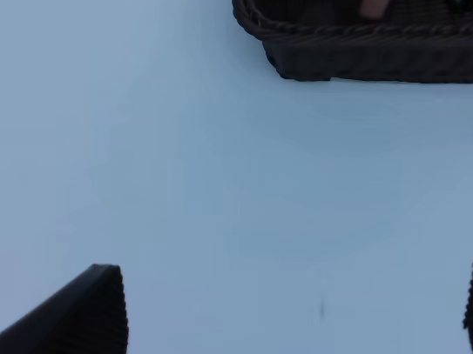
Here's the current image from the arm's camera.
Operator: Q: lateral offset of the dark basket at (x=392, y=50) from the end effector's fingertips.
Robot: 2.9 in right
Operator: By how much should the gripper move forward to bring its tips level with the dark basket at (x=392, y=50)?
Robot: ~10.3 in
